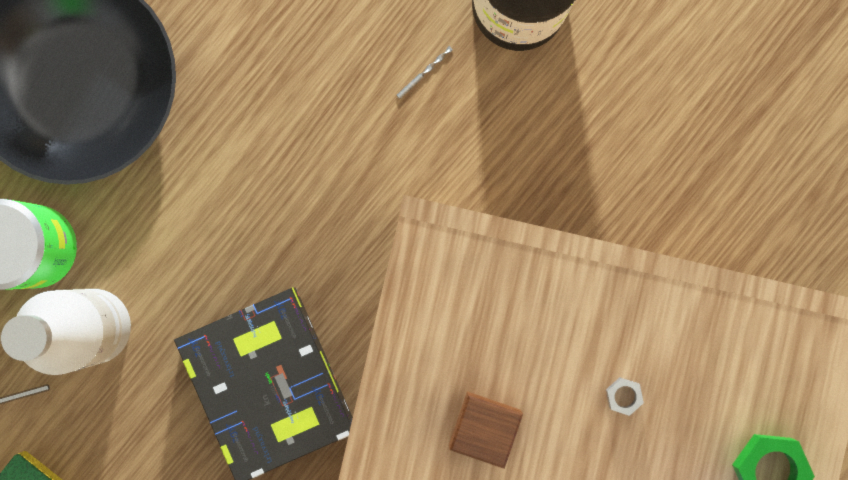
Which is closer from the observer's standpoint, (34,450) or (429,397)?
(429,397)

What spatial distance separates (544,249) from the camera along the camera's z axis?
988mm

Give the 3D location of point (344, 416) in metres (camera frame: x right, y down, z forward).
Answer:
(-0.061, 0.135, 1.285)

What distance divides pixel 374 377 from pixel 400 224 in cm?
9.1

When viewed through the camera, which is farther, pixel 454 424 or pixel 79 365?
pixel 79 365

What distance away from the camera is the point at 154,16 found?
1.299m

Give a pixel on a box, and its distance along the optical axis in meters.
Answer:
[265, 385], 1.285 meters

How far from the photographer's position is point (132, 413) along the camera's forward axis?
1.333 m

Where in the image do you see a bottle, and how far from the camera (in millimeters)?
[67,330], 1160 millimeters

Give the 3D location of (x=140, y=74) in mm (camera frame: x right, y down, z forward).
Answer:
(-225, -131, 1330)

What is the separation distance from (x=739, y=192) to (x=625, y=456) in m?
0.409

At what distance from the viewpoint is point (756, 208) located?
133.6 cm

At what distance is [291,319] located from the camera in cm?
128.6

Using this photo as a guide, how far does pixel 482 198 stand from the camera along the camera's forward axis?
133.6 centimetres

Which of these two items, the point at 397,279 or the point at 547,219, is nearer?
the point at 397,279

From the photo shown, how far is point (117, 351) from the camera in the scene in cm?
131.3

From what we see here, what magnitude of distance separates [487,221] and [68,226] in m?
0.457

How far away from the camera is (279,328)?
1.286m

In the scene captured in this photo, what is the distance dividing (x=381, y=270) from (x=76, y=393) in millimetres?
262
